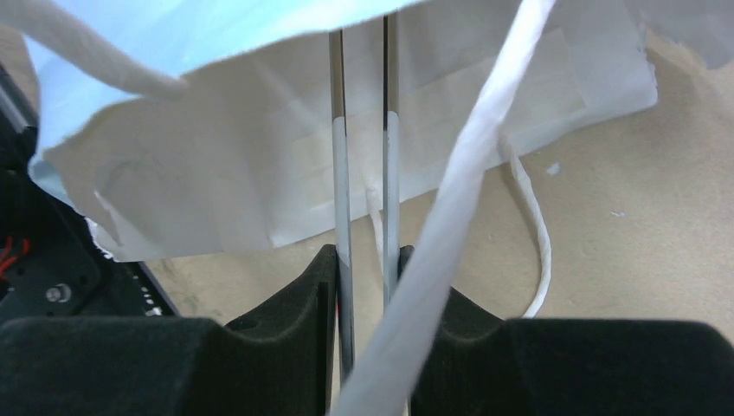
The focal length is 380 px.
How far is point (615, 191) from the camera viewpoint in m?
0.180

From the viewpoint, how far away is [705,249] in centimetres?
17.2

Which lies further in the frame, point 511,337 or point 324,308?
point 324,308

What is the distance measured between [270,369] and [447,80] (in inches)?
7.29

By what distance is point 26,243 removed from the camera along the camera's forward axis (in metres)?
0.263

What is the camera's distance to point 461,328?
71 mm

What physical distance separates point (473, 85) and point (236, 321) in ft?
0.566

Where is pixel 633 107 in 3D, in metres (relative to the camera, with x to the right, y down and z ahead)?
(0.124, -0.051, 0.177)

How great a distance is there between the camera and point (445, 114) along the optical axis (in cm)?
20.5

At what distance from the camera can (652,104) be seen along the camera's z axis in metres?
0.175

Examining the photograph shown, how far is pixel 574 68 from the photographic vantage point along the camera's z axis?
182mm

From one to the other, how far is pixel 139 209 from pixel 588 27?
0.745 feet

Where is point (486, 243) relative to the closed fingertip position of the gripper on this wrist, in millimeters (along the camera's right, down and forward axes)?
(60, 0, 47)

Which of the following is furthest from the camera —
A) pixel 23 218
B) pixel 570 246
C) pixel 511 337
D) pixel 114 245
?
pixel 23 218

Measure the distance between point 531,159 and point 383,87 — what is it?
8.5 centimetres

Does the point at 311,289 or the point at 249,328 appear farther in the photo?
the point at 311,289

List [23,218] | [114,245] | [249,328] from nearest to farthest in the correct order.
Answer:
[249,328] → [114,245] → [23,218]

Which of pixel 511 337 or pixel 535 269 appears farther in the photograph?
pixel 535 269

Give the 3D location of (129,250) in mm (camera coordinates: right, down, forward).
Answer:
(-110, 17, 166)

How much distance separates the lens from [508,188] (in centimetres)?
19.3

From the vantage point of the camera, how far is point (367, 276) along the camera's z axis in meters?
0.213

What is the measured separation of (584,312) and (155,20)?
237 mm

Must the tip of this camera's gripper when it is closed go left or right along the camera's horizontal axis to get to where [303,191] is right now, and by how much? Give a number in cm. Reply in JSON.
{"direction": "left", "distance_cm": 4.0}

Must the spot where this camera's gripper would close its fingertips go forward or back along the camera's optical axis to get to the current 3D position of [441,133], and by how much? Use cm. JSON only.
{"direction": "forward", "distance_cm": 5.6}

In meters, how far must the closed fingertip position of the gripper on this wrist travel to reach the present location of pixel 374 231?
0.062

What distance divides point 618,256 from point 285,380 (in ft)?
0.601

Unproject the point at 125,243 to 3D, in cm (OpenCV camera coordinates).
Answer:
(-11.1, 1.3, 16.5)
